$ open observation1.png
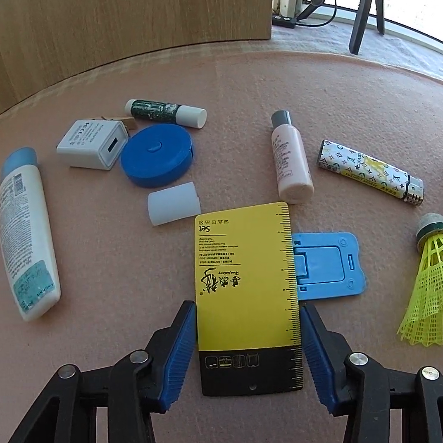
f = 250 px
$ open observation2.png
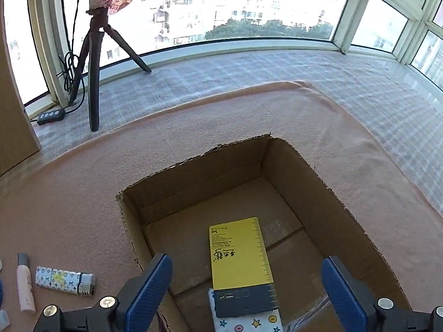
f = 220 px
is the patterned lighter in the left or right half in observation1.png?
right
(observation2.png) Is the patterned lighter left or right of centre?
left
